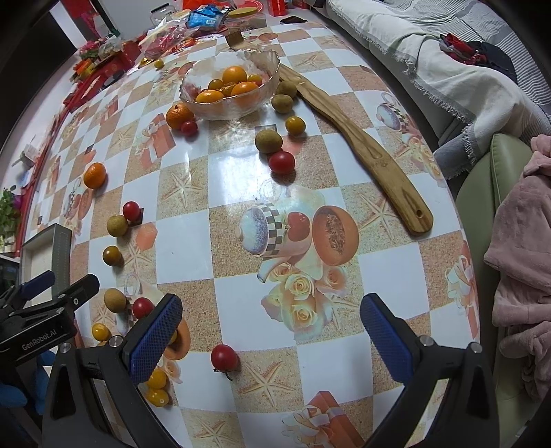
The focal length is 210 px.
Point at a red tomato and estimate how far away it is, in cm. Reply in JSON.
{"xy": [224, 359], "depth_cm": 14.2}
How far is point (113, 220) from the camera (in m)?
0.183
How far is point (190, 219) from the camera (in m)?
0.195
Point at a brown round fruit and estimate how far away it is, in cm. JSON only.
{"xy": [115, 301], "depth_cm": 16.4}
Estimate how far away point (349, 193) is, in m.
0.184
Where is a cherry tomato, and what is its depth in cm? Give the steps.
Pixel: (282, 162)
Edges: (281, 150), (281, 174)
Size in the image = 174 − 150 = 24 px
Real size ≈ 2.2 cm
Depth = focal length × real size / size in the image = 210 × 2.2 / 24 = 19.3 cm
